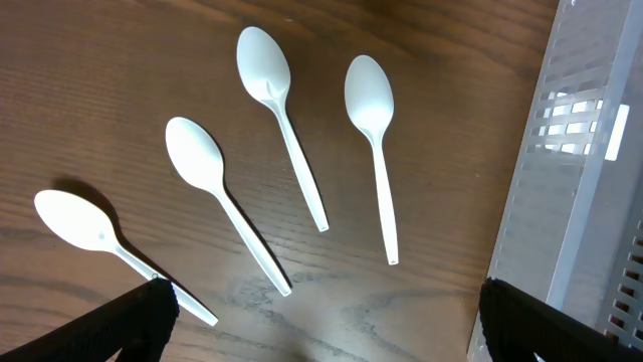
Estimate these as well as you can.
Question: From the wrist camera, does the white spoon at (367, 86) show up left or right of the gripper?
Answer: Right.

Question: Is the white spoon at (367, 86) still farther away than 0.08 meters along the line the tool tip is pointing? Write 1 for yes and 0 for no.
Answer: 1

